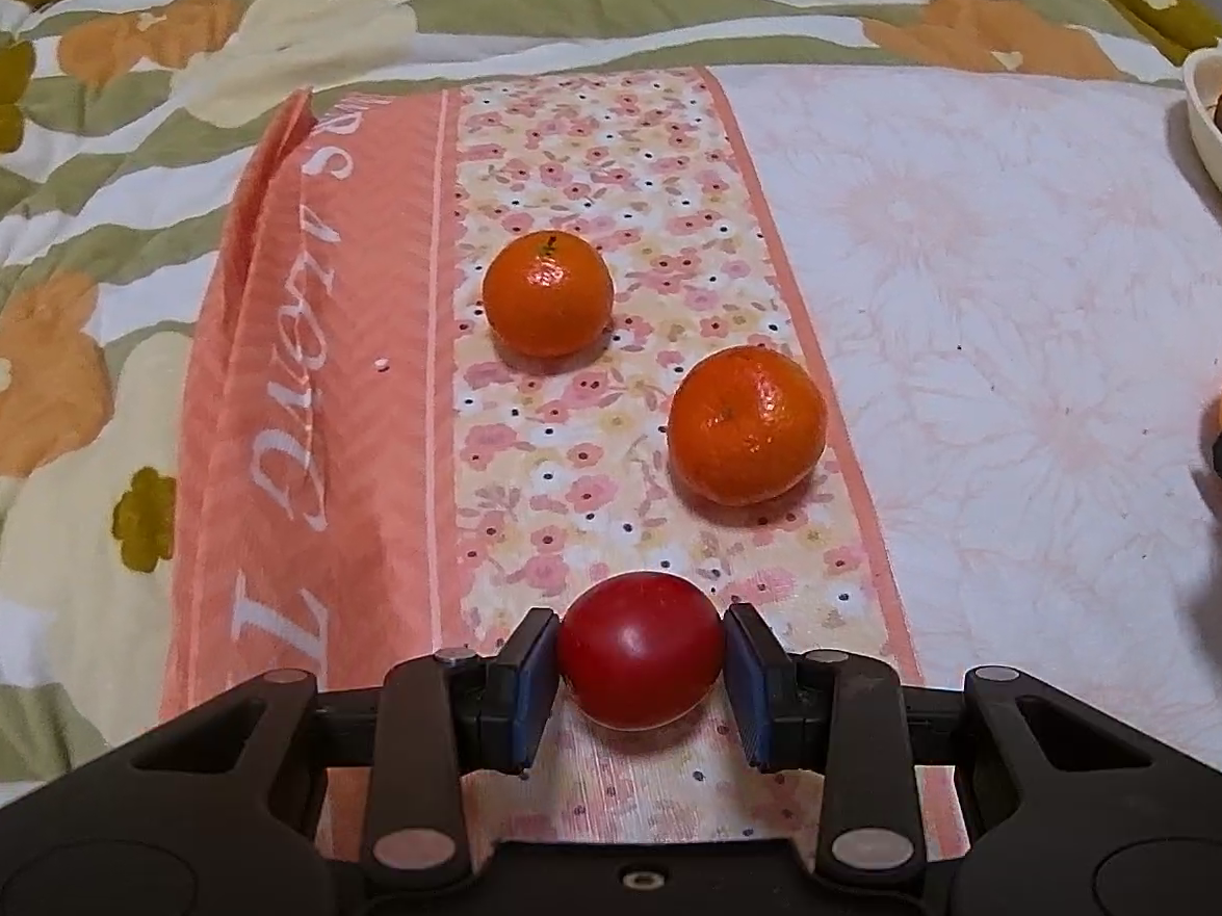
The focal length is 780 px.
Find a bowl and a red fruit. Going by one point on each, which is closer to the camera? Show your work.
Bowl: pixel (1203, 63), depth ≈ 28.3 cm
Red fruit: pixel (643, 640), depth ≈ 13.4 cm
Depths: 13.4 < 28.3
Closer: red fruit
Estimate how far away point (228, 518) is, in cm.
14.6
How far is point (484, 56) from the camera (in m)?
0.63
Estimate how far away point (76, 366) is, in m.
0.48
